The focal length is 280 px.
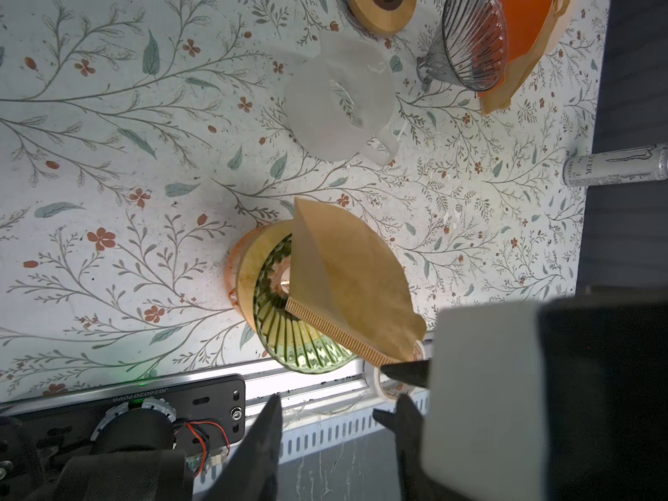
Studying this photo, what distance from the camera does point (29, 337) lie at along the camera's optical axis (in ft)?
0.779

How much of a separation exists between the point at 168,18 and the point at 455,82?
11.93 inches

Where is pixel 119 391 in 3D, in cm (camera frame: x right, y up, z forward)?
(-20.4, -12.6, 27.0)

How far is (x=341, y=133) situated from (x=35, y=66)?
248mm

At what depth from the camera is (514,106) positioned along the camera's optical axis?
48.7cm

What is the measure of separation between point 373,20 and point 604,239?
725 millimetres

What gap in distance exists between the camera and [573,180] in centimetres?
56.6

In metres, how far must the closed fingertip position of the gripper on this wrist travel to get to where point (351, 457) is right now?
0.378

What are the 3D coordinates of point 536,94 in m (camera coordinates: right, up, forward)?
(0.372, 0.269, 0.512)

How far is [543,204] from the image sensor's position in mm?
556

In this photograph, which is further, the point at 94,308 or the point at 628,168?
the point at 628,168

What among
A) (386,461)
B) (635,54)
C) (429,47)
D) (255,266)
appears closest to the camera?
(255,266)

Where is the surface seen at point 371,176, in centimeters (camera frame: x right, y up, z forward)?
(5.0, 9.1, 37.3)

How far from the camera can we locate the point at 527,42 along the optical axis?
36.9cm

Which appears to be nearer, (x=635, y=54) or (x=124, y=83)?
(x=124, y=83)

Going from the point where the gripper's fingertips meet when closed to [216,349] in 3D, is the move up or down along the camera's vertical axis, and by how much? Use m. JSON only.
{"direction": "down", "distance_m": 0.049}

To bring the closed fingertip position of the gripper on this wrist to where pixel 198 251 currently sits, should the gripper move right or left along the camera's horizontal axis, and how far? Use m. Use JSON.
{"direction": "left", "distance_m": 0.138}

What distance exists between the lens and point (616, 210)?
643 millimetres

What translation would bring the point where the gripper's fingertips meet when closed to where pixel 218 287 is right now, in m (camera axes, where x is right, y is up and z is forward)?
(-0.123, 0.014, 0.206)

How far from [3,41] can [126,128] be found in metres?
0.087

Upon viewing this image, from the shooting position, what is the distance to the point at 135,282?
0.267m

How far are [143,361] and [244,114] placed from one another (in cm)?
25.2

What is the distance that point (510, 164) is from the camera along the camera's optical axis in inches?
19.61

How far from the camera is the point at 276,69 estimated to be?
30.5 centimetres

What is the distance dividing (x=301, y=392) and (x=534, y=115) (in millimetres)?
596

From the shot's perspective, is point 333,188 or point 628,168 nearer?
point 333,188

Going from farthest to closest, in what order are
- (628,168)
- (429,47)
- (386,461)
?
(628,168)
(386,461)
(429,47)
